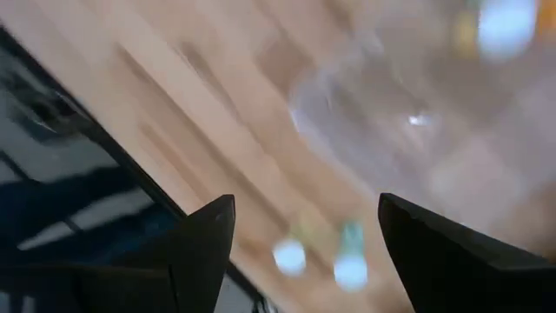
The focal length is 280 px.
How much extra depth does the point at (256, 48) have over the point at (422, 214)?

About 16.9 cm.

Is distance camera to the point at (383, 144) smaller than 20 cm? (yes/no)

No.

Where along the depth axis is the point at (316, 117), counting from the camera?

About 25.7 cm.

Give an estimate of the distance between the point at (331, 223) and the point at (422, 214).

About 20.9 cm.

